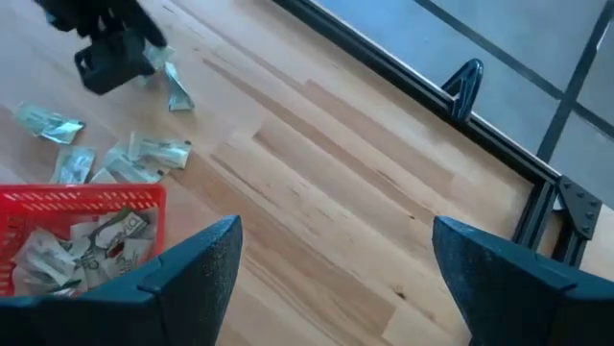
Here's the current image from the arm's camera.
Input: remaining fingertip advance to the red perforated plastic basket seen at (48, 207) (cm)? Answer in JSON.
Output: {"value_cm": 16.3}
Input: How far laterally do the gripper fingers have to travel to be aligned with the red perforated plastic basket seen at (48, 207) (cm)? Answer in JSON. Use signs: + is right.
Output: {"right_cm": -25.8}
